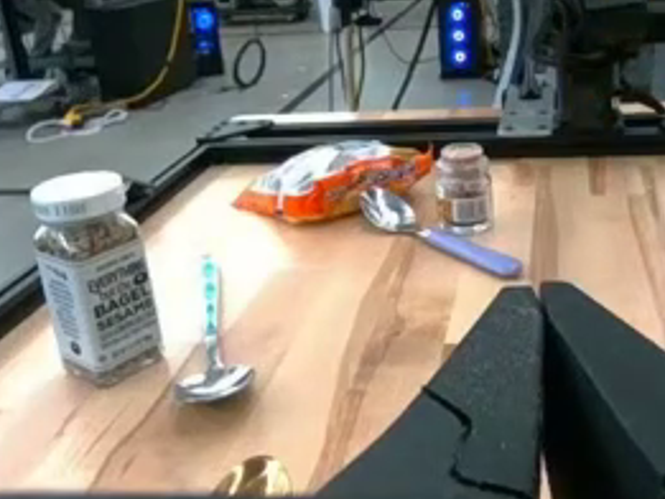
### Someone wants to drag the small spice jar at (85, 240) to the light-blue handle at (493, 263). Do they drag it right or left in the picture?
right

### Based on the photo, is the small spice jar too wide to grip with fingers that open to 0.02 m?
Yes

